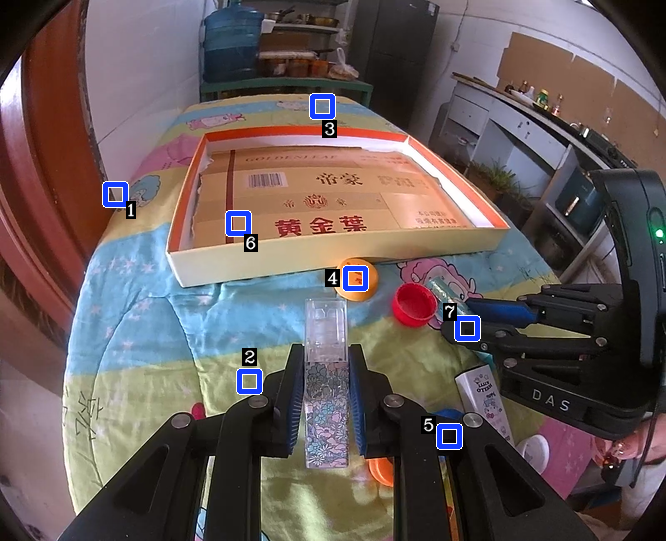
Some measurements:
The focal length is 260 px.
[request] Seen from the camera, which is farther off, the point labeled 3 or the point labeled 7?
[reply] Farther: the point labeled 3
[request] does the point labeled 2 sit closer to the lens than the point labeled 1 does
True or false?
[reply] true
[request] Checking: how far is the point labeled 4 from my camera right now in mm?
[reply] Depth: 166 mm.
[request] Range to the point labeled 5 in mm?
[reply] 63 mm, roughly.
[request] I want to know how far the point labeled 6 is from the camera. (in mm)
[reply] I'd say 194 mm.
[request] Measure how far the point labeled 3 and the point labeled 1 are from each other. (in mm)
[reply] Straight line: 508 mm.
